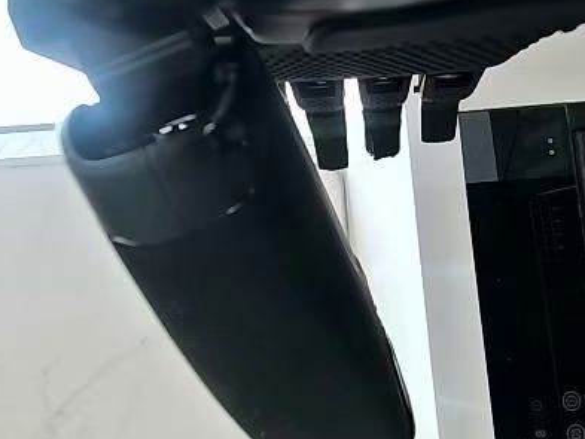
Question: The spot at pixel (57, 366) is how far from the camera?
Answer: 0.643 m

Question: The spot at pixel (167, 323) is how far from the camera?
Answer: 0.063 m

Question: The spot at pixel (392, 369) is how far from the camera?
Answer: 0.078 m

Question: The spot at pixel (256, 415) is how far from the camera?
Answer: 0.069 m

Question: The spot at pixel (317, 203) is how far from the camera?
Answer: 0.061 m

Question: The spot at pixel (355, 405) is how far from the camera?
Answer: 0.072 m

